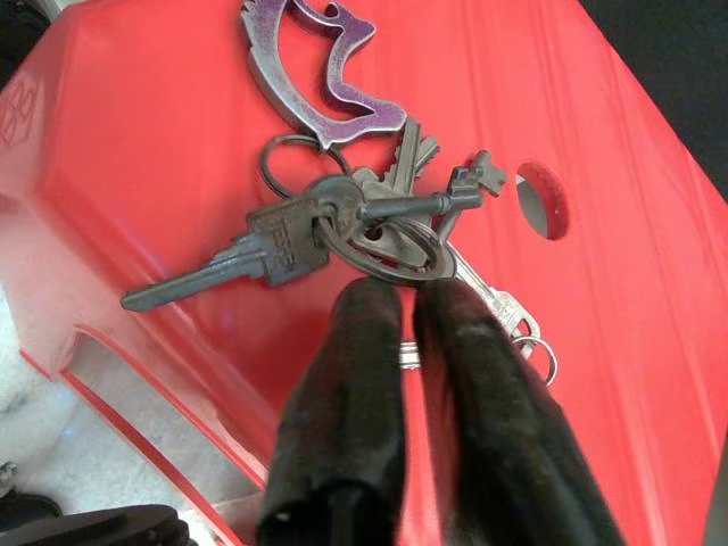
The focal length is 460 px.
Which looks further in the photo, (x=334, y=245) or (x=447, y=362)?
(x=334, y=245)

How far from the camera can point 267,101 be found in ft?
0.408

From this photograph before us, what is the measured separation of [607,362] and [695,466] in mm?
59

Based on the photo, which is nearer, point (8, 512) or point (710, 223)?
point (710, 223)

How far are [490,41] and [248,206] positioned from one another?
12.7cm

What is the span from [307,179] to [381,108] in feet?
0.113

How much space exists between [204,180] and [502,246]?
0.094 m

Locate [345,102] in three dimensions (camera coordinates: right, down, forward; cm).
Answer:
(-0.6, -4.7, 13.2)

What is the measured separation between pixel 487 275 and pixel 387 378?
0.289 feet

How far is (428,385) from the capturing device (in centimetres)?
8.4

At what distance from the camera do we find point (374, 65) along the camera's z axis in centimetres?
14.4

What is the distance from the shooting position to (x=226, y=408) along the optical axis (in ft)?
0.336

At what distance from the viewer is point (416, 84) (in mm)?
152

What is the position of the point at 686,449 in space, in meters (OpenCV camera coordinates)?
(0.122, 0.071, 0.175)

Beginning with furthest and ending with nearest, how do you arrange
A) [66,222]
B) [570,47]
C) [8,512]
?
[8,512], [570,47], [66,222]

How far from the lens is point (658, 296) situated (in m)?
0.193

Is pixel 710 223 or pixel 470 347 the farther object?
pixel 710 223

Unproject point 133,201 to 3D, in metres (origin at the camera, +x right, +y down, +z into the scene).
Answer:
(-0.052, -0.014, 0.101)

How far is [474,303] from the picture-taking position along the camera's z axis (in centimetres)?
8.4

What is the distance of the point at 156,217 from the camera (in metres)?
0.102

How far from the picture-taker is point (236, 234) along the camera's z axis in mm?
107

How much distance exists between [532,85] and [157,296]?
16.3 cm

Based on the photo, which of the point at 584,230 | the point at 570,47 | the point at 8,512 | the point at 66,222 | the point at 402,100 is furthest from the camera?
the point at 8,512
